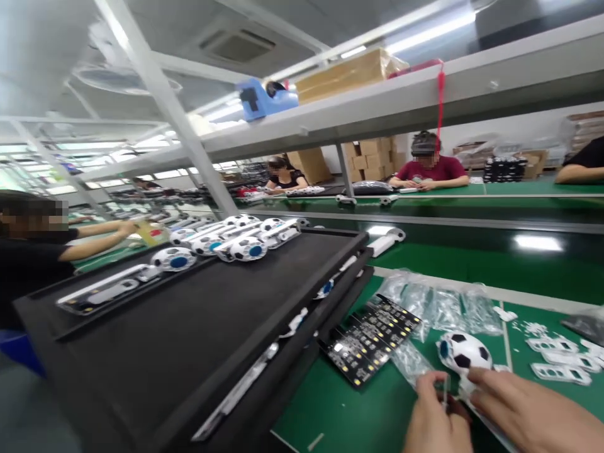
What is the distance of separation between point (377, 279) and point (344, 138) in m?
1.138

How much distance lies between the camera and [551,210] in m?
0.938

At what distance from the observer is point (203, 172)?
718 millimetres

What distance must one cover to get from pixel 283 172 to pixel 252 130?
1.712 meters

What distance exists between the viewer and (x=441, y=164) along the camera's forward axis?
3.993 ft

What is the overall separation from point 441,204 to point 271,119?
141.1cm

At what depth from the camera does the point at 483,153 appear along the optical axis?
4663 millimetres

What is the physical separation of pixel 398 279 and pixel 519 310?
22.6 centimetres

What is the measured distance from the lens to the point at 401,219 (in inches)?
42.04

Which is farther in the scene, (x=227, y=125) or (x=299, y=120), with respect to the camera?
(x=227, y=125)

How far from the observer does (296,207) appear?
2470 mm

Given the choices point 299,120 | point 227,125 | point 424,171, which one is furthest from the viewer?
point 424,171

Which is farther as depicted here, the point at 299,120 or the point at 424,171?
the point at 424,171

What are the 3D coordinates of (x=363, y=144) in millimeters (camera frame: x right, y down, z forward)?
(1431, -2556, 4394)

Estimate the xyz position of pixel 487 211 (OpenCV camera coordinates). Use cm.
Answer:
(140.0, -15.4, 121.9)

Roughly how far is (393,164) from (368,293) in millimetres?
5751

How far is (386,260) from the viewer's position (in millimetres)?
603

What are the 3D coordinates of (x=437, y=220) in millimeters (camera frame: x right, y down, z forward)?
(772, -43, 995)

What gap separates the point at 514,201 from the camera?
101.5 cm

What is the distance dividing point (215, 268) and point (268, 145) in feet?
5.371

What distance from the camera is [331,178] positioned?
594.8 centimetres

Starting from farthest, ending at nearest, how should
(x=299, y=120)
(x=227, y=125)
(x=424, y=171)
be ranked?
(x=424, y=171)
(x=227, y=125)
(x=299, y=120)
